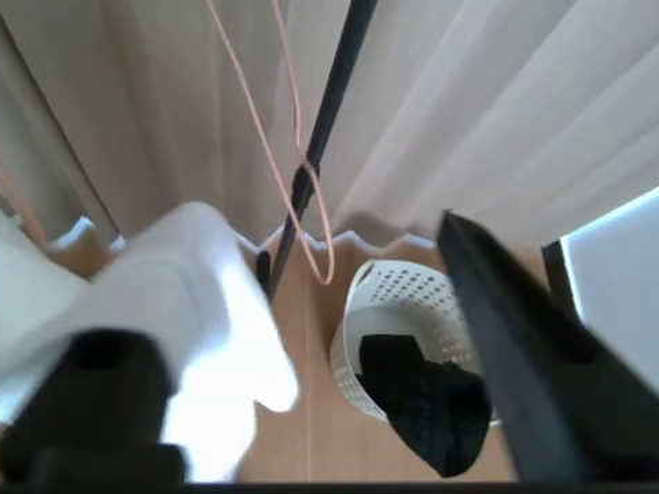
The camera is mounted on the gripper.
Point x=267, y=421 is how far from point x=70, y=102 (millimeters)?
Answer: 927 mm
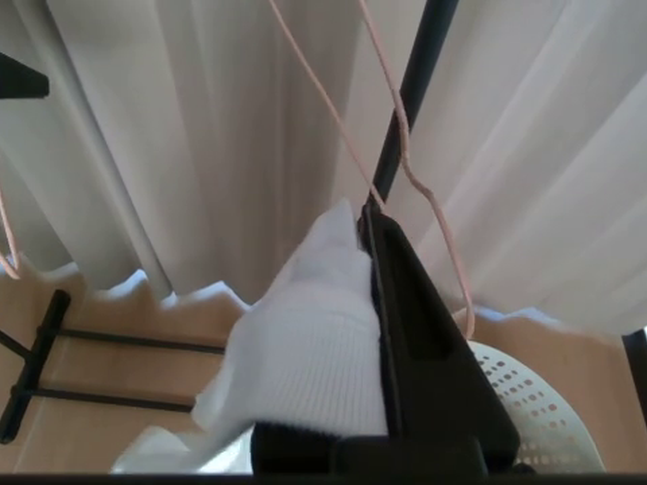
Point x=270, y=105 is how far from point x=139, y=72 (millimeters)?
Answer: 207 mm
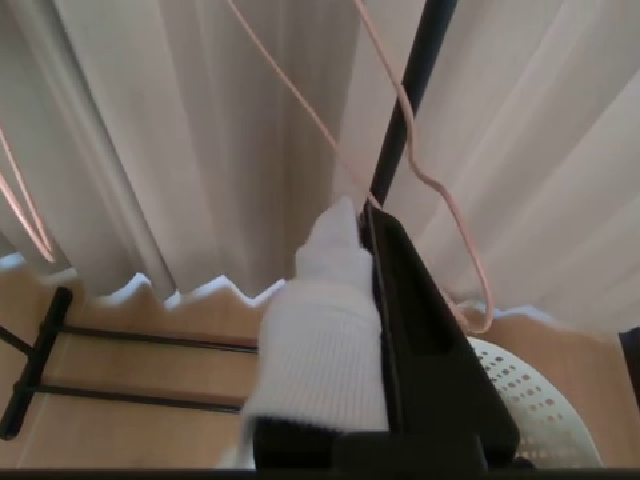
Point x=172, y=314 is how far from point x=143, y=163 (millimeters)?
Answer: 613 mm
